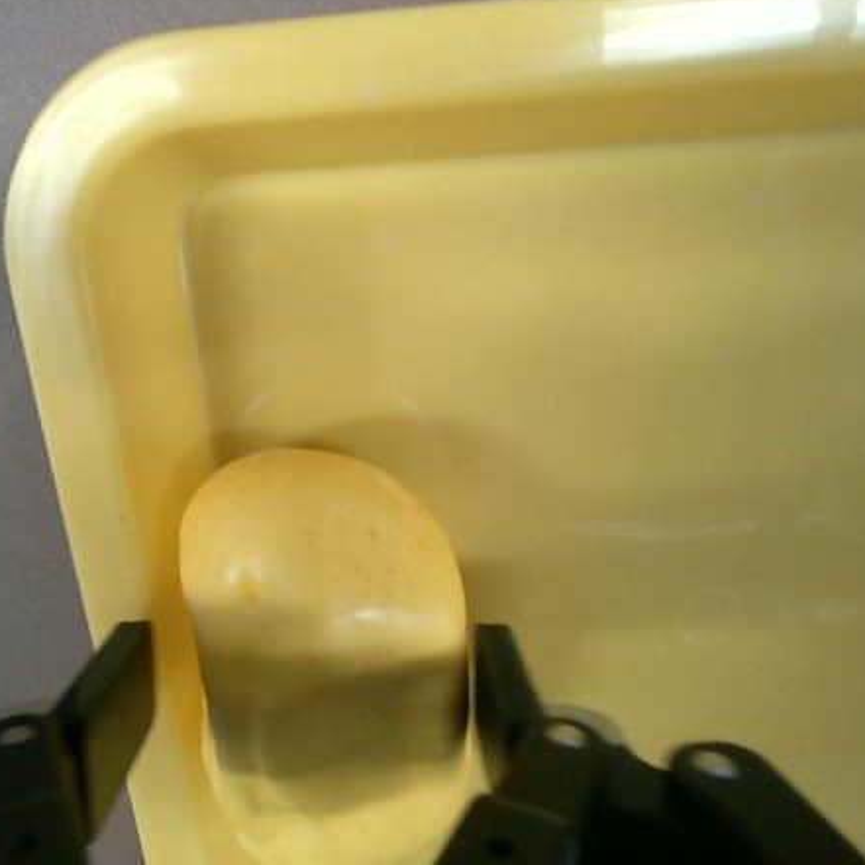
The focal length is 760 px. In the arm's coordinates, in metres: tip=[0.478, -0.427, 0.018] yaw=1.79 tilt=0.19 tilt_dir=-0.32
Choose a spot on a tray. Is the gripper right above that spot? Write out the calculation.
Tray: at (610, 375)
Going straight down, the gripper lands at: (313, 690)
Offset right in the image ≈ 0.062 m
Offset up in the image ≈ 0.065 m
Image right, in the arm's axes = (cos(yaw), sin(yaw)) = (cos(1.79), sin(1.79)) = (-0.217, 0.976)
Image up, in the arm's axes = (-sin(yaw), cos(yaw)) = (-0.976, -0.217)
Move = offset right × image right + offset up × image up = 0.062 × (-0.217, 0.976) + 0.065 × (-0.976, -0.217) = (-0.077, 0.046) m
Target = tip + move = (0.478, -0.427) + (-0.077, 0.046) = (0.401, -0.381) m
Length of the move = √((-0.077)² + 0.046²) = 0.090 m
Lined up (within 0.02 m)? 0.090 ≥ 0.02, so no
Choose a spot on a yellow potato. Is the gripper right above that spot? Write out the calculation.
Yellow potato: at (318, 573)
Going straight down, the gripper lands at: (313, 690)
Offset right in the image ≈ 0.004 m
Offset up in the image ≈ 0.035 m
Image right, in the arm's axes = (cos(yaw), sin(yaw)) = (cos(1.79), sin(1.79)) = (-0.217, 0.976)
Image up, in the arm's axes = (-sin(yaw), cos(yaw)) = (-0.976, -0.217)
Move = offset right × image right + offset up × image up = 0.004 × (-0.217, 0.976) + 0.035 × (-0.976, -0.217) = (-0.035, -0.004) m
Target = tip + move = (0.478, -0.427) + (-0.035, -0.004) = (0.443, -0.431) m
Length of the move = √((-0.035)² + (-0.004)²) = 0.035 m
Lined up (within 0.02 m)? 0.035 ≥ 0.02, so no
